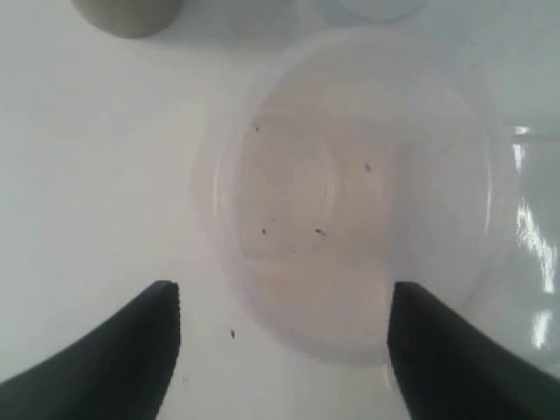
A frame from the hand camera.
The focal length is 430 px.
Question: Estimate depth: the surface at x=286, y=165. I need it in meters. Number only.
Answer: 0.274

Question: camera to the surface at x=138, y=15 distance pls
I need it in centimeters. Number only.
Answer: 21.6

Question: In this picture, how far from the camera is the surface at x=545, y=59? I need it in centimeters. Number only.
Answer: 33.3

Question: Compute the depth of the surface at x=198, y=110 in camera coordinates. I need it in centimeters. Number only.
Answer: 25.9

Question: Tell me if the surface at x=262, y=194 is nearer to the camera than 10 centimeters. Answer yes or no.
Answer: No.

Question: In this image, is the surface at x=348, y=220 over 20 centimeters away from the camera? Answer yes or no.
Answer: Yes.

